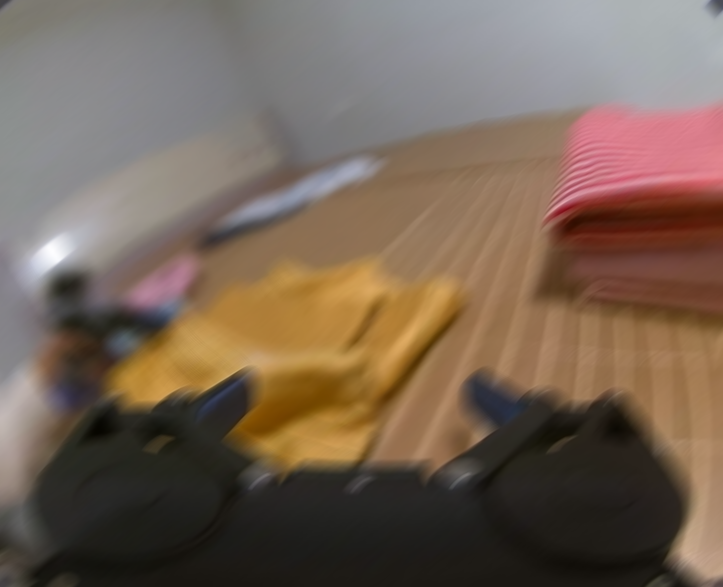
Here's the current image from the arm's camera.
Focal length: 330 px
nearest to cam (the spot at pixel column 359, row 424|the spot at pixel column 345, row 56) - the spot at pixel column 359, row 424
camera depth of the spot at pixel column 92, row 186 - 1.183 m
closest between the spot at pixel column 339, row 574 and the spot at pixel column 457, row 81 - the spot at pixel column 339, row 574
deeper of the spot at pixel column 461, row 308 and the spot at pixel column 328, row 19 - the spot at pixel column 328, row 19
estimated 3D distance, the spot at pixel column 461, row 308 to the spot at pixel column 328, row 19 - 1.880 m
